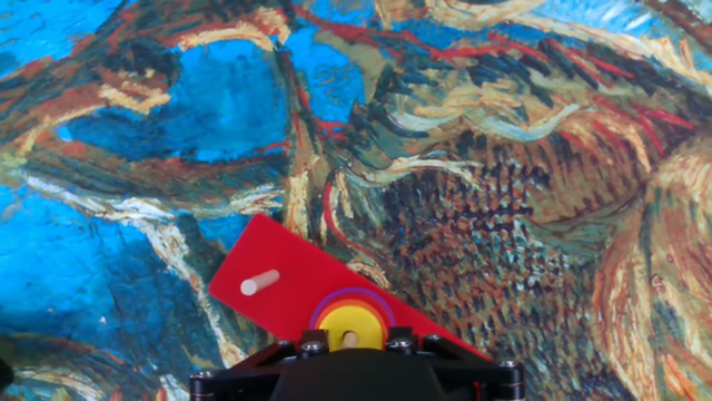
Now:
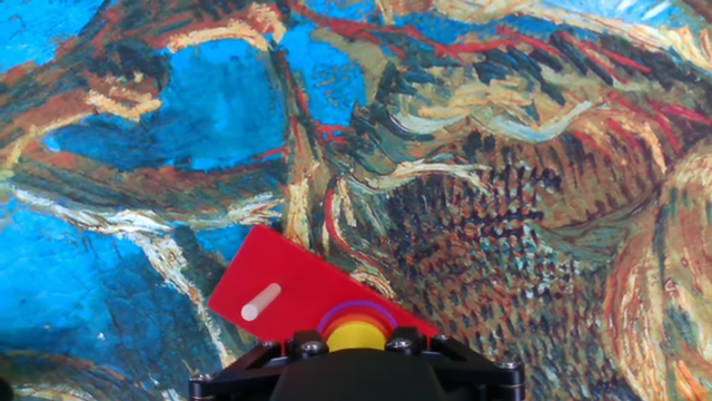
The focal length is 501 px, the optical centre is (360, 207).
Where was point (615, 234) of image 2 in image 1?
[603, 230]
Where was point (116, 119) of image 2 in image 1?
[126, 112]
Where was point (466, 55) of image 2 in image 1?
[460, 59]
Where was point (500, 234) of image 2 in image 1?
[491, 228]
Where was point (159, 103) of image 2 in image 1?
[168, 97]
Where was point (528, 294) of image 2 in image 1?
[519, 287]
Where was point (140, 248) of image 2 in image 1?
[144, 235]
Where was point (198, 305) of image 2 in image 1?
[198, 292]
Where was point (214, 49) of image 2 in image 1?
[222, 48]
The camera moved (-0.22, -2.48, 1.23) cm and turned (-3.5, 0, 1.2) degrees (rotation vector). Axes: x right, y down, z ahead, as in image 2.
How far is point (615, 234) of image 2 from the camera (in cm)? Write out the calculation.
Match in image 1: (603, 230)
Lens distortion: small
Corrected for the turn = (603, 230) rotated by (3.5, 0, -1.2) degrees = (603, 194)
Disparity in y = 194 - 234 = -40 px
Pixels from centre = 194 - 207 = -13 px
Depth = (focal length · move down - pixels from centre · move ahead) / disparity = (501 · (-2.48) - (-13) · 1.23) / (-40) = (-1242.48 - (-15.99)) / (-40) = -1226.49 / (-40) = 30.7 cm
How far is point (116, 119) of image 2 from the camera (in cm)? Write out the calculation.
Match in image 1: (126, 112)
Lens distortion: small
Corrected for the turn = (126, 112) rotated by (3.5, 0, -1.2) degrees = (121, 85)
Disparity in y = 85 - 119 = -34 px
Pixels from centre = 85 - 207 = -122 px
Depth = (focal length · move down - pixels from centre · move ahead) / disparity = (501 · (-2.48) - (-122) · 1.23) / (-34) = (-1242.48 - (-150.06)) / (-34) = -1092.42 / (-34) = 32.1 cm
